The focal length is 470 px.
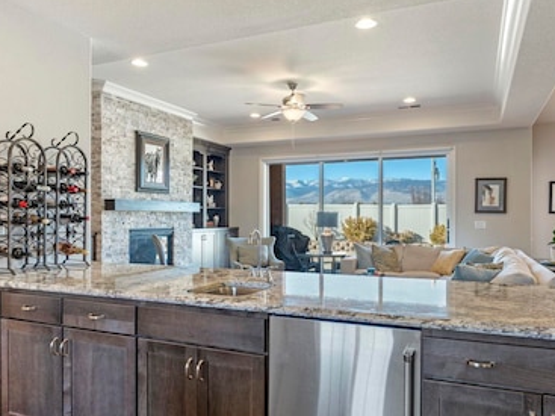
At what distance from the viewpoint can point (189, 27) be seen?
11.1 feet

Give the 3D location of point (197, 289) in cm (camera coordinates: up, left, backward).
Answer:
(-41, 40, -240)

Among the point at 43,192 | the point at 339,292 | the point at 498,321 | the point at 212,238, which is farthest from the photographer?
the point at 212,238

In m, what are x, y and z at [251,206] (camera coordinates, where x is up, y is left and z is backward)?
(0.02, 0.44, -8.62)

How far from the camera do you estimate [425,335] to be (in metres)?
1.65

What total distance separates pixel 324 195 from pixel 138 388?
638cm

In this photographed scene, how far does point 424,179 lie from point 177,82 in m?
4.16

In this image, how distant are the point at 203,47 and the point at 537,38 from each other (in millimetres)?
2776

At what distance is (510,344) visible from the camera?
152 centimetres

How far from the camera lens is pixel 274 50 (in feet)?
14.4

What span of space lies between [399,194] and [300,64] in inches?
144

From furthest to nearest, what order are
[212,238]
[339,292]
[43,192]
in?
[212,238] → [43,192] → [339,292]

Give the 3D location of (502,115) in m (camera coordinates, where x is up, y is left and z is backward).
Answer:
(1.20, -2.95, -5.98)

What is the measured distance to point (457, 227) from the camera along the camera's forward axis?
7.08m

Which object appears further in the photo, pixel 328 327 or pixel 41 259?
pixel 41 259

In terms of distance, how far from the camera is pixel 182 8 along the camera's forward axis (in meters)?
3.08

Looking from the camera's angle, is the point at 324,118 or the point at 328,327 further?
the point at 324,118

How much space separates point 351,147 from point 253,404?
20.7ft

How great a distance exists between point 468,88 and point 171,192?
421 cm

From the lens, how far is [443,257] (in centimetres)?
594

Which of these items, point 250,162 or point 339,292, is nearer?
point 339,292

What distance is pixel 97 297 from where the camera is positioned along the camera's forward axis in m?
2.38

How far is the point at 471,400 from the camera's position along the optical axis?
1570 mm
